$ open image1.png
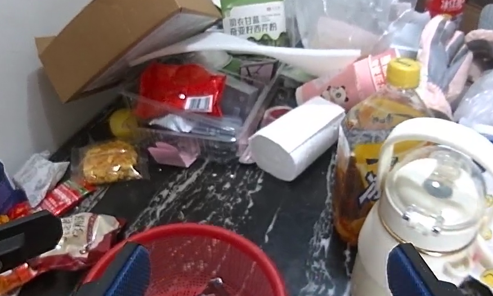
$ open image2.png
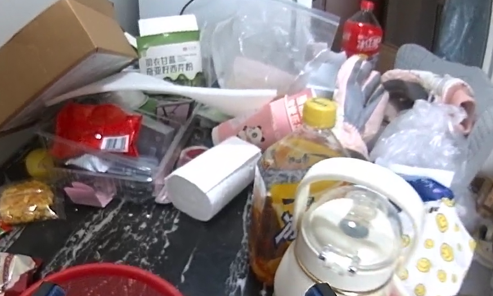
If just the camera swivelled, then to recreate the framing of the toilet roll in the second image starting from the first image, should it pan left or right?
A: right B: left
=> A: right
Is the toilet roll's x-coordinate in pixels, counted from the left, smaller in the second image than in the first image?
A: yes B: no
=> A: yes
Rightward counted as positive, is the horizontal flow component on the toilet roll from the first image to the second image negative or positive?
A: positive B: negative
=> B: negative
